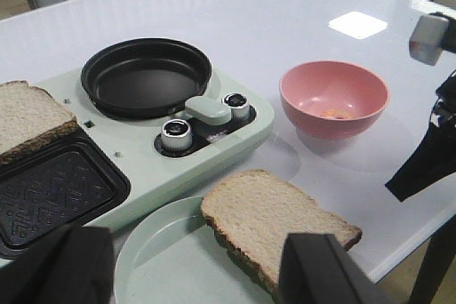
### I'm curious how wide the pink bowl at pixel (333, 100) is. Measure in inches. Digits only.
5.1

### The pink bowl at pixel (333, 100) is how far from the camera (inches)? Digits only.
23.9

